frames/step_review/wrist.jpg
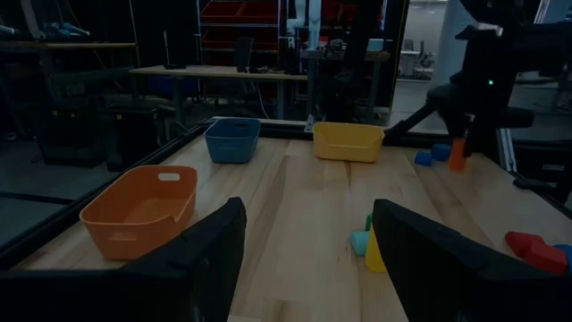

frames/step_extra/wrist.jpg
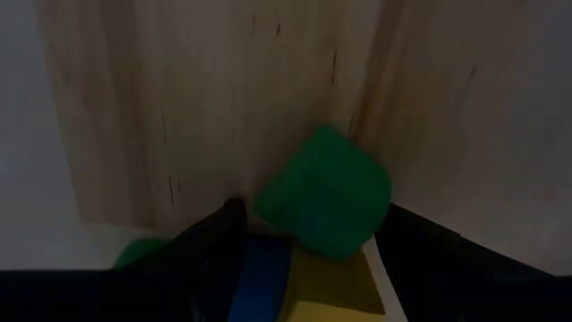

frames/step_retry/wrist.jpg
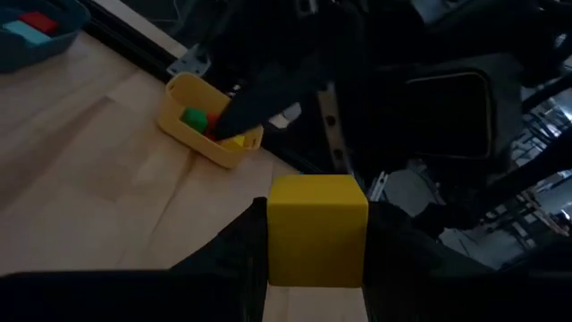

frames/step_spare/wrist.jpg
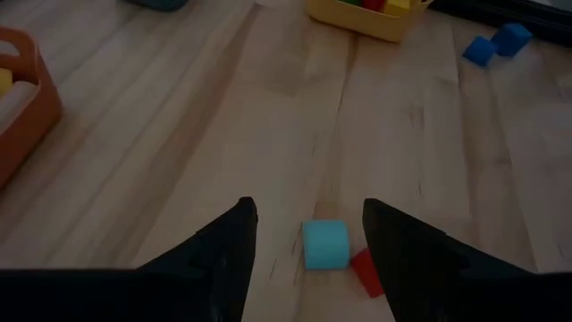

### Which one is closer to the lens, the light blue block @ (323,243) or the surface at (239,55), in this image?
The light blue block @ (323,243).

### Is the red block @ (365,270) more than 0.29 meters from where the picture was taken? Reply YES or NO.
NO.

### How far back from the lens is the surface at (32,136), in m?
Approximately 0.2 meters.

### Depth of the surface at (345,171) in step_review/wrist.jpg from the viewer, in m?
Approximately 0.6 meters.

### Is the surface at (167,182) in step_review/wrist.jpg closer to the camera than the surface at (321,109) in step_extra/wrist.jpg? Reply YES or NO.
NO.

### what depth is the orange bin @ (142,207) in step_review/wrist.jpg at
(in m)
Approximately 0.4 meters.

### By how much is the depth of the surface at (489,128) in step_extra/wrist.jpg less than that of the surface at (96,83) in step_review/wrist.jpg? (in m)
3.2 meters.

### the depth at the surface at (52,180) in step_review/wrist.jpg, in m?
Approximately 2.2 meters.

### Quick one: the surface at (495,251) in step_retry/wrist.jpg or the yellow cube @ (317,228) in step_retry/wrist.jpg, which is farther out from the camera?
The surface at (495,251) in step_retry/wrist.jpg.

